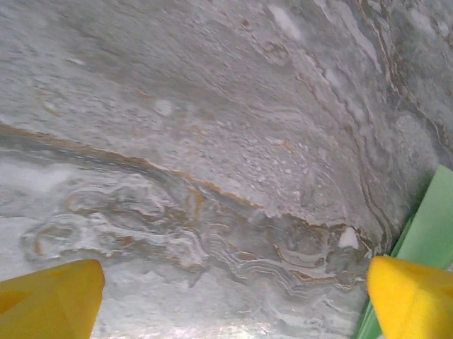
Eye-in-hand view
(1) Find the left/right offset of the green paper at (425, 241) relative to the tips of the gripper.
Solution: right by 17.8 cm
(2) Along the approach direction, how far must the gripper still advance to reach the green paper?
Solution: 13.4 cm
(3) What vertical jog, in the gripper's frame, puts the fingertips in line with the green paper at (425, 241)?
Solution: down by 9.8 cm
